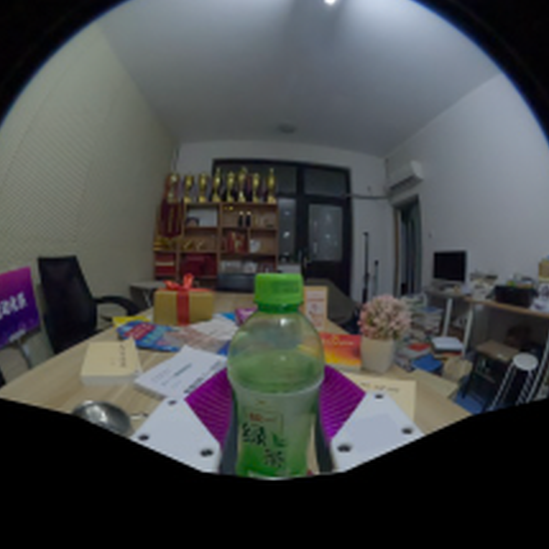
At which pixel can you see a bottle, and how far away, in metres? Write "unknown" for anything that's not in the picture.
[274, 389], 0.09 m
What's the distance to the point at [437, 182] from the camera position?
The point at [437, 182] has a depth from the camera of 2.01 m.
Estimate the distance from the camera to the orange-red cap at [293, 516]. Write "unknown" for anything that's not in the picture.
unknown
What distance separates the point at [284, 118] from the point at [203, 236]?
The distance separating the point at [284, 118] and the point at [203, 236] is roughly 2.03 m.
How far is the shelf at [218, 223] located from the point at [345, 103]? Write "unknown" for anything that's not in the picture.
The vector from the shelf at [218, 223] to the point at [345, 103] has a length of 2.36 m.
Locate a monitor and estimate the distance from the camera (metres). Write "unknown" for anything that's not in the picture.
[450, 264], 1.85 m
